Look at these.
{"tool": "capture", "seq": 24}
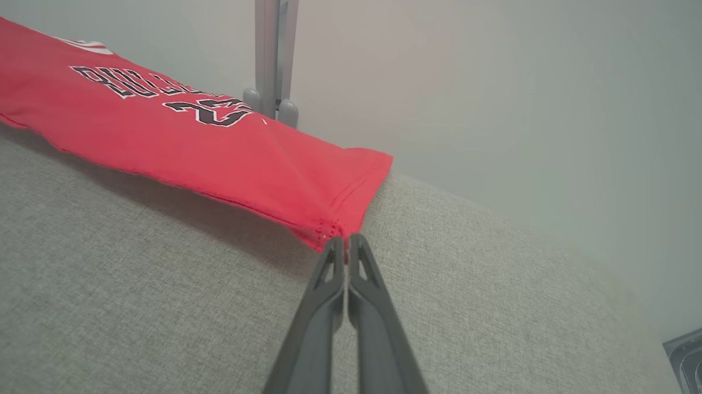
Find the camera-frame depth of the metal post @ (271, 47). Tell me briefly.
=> Its depth is about 506 millimeters.
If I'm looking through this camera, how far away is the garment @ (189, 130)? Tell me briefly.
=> 189 millimeters from the camera.
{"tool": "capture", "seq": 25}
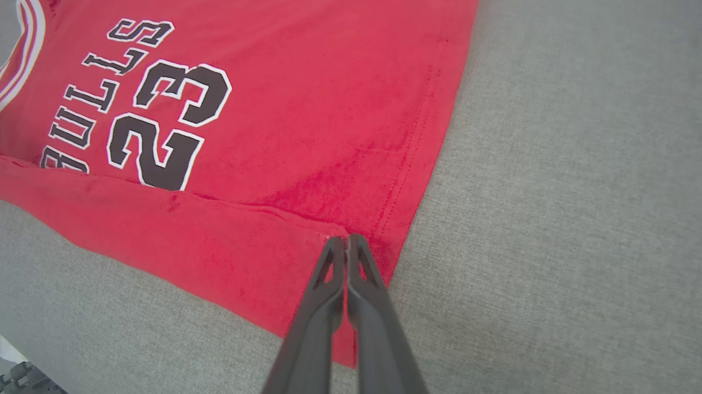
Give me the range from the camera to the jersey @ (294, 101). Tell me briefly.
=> It's roughly 174 millimeters from the lens.
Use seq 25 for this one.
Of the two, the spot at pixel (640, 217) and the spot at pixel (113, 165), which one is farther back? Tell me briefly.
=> Probably the spot at pixel (113, 165).
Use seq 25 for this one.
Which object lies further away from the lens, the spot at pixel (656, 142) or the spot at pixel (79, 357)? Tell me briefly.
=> The spot at pixel (79, 357), it's more distant.
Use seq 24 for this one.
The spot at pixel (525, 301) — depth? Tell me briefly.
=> 201 millimeters, roughly.
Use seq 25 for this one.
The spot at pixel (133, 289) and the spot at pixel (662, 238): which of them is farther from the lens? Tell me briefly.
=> The farther one is the spot at pixel (133, 289).
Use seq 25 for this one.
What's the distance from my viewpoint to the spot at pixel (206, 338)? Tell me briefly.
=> Estimated at 151 millimeters.
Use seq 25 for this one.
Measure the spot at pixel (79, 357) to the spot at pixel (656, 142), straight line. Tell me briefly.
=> Roughly 349 millimeters in a straight line.
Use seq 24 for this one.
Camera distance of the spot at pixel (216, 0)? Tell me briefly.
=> 480 millimeters from the camera.
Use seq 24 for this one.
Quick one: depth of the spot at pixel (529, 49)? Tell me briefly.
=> The camera is 394 millimeters from the spot at pixel (529, 49).
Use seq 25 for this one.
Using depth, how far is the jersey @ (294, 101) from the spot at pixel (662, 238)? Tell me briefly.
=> roughly 196 millimeters
